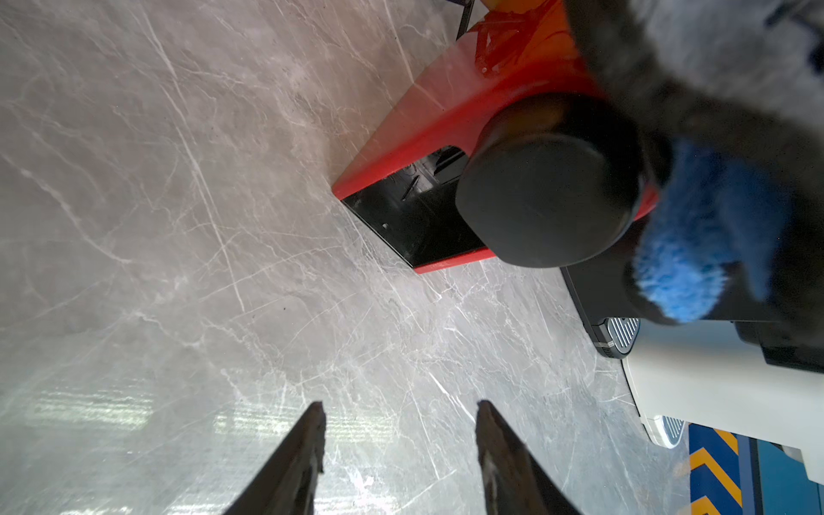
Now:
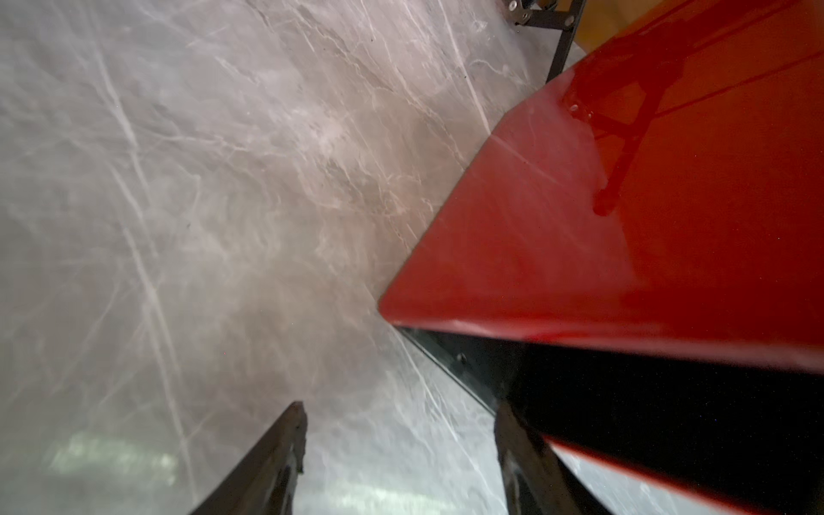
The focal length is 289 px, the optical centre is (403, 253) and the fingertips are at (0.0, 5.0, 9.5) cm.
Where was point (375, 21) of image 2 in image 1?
out of view
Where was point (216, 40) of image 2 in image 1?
[216, 5]
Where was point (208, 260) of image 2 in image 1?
[226, 150]
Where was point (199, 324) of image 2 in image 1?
[224, 185]
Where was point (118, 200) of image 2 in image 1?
[170, 109]
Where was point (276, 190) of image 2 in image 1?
[263, 111]
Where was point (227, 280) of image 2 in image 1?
[238, 162]
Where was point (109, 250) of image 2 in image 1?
[169, 138]
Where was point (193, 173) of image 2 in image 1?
[211, 95]
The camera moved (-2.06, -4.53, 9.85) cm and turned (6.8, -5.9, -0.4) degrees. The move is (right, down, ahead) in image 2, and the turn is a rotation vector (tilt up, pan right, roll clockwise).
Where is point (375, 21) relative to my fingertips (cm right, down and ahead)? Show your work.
Match in image 1: out of view, so can't triangulate
Depth ≈ 18.2 cm
Right of the camera ≈ -1.7 cm
Down from the camera ≈ -13.7 cm
From the fingertips = (right, down, depth) − fingertips = (-1.7, -13.7, 18.2) − (0.0, 5.0, 9.5) = (-1.7, -18.7, 8.7) cm
Would closing now pinch that exact spot? no
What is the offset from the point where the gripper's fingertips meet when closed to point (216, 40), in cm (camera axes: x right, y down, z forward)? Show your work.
Match in image 1: (216, 5)
Lens distortion: small
Without the rotation = (216, 5) rotated by (-6.8, 5.9, 0.4) degrees = (270, 69)
Parallax in x = 270 − 216 = 54 px
Pixels from centre = 270 − 403 = -133 px
Depth = (focal length × move right − pixels from centre × move ahead) ÷ parallax = (289 × (-2.06) − (-133) × 9.85) ÷ 54 = (-595.34 − (-1310.05)) ÷ 54 = 714.71 ÷ 54 = 13.2 cm
Right of the camera ≈ -8.6 cm
Down from the camera ≈ -9.1 cm
From the fingertips = (right, down, depth) − fingertips = (-8.6, -9.1, 13.2) − (0.0, 5.0, 9.5) = (-8.6, -14.1, 3.7) cm
Would closing now pinch that exact spot? no
